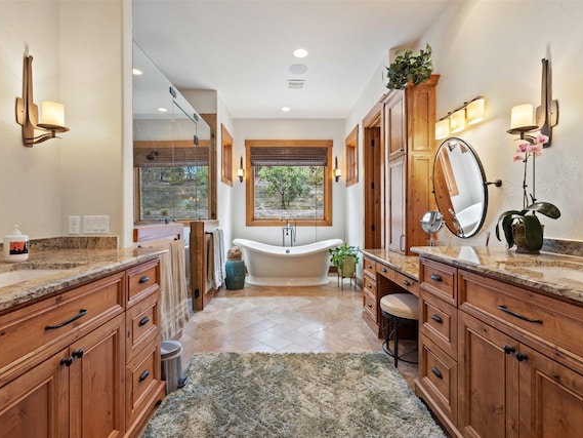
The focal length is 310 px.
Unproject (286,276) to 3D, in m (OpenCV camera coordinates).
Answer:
(-0.08, 0.90, 4.82)

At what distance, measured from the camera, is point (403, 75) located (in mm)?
2592

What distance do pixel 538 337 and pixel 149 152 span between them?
247 cm

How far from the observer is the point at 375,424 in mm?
1656

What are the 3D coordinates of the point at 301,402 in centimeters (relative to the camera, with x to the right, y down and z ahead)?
(6, 111, 184)

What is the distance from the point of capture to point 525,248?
5.25 feet

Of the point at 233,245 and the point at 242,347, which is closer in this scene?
the point at 242,347

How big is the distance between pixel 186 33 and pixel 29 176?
201 cm

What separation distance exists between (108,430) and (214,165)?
3.40 metres

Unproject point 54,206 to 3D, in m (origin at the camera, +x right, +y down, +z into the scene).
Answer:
(-1.45, -0.08, 1.83)

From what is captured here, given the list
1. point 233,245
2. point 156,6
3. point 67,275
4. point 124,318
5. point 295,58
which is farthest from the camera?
point 233,245

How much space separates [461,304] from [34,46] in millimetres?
2631

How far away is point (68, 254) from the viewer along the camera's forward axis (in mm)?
1599

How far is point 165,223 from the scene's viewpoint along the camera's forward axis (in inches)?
102

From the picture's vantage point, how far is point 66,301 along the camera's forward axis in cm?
104

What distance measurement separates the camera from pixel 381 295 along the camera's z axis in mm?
2811

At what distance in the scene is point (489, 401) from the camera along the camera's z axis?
1251 millimetres

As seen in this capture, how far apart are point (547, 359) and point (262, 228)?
4.87 meters

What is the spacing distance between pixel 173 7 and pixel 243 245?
318 cm

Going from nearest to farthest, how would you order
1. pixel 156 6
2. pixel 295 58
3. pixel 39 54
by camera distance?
pixel 39 54, pixel 156 6, pixel 295 58

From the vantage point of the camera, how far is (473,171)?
2218 mm

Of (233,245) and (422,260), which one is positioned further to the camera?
(233,245)

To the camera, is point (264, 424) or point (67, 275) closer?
point (67, 275)
